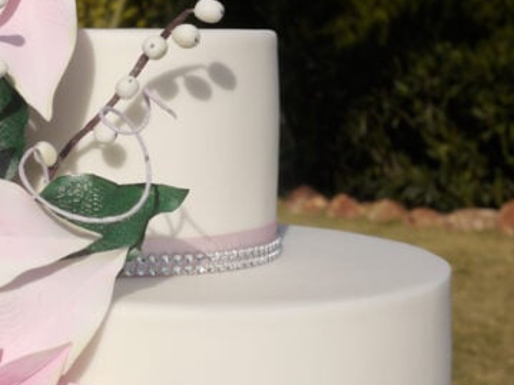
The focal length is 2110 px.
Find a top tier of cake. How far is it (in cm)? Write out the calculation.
Pixel: (185, 130)
Opposite edges: (79, 42), (274, 205)
Apparent size = sqrt((274 - 79)^2 + (205 - 42)^2) = 254 px
Real size ≈ 9.7 cm
Depth = focal length * real size / apparent size = 2110 * 9.7 / 254 = 80.6 cm
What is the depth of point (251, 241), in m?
0.835
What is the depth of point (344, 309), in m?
0.768
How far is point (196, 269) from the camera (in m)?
0.814
